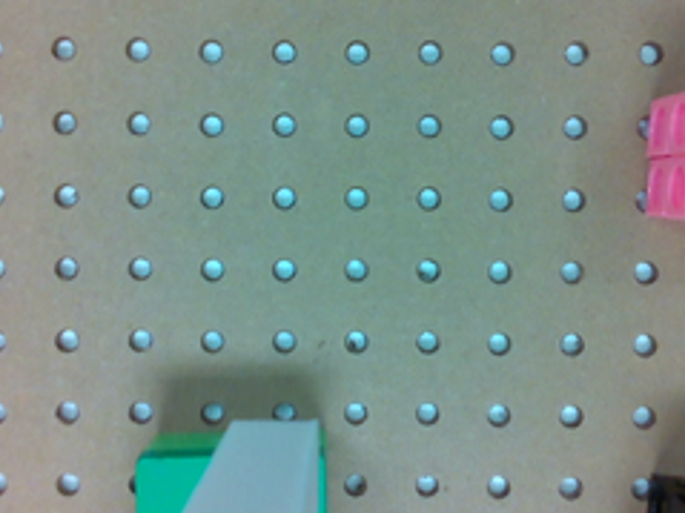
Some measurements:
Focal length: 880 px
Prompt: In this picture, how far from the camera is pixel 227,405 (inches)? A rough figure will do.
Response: 12 in, roughly.

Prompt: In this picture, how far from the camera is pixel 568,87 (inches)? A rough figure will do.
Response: 12 in, roughly.

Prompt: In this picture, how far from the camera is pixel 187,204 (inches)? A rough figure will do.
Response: 12 in, roughly.

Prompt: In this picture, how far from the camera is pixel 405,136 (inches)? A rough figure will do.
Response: 12 in, roughly.

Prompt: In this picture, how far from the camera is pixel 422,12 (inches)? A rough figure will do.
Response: 12 in, roughly.

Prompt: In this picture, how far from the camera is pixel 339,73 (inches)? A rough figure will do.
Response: 12 in, roughly.

